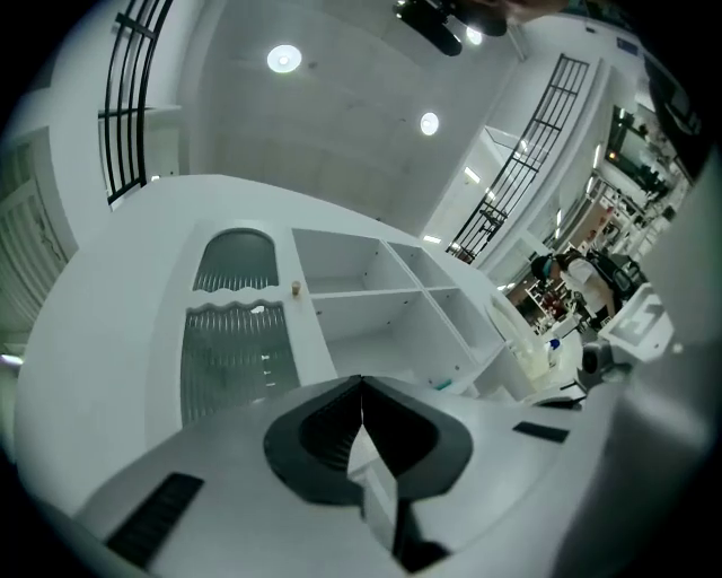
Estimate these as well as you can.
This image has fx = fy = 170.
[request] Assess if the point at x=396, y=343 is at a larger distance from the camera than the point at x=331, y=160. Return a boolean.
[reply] false
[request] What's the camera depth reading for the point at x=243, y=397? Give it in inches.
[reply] around 7.4 inches
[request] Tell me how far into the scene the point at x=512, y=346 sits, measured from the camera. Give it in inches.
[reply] around 40.4 inches
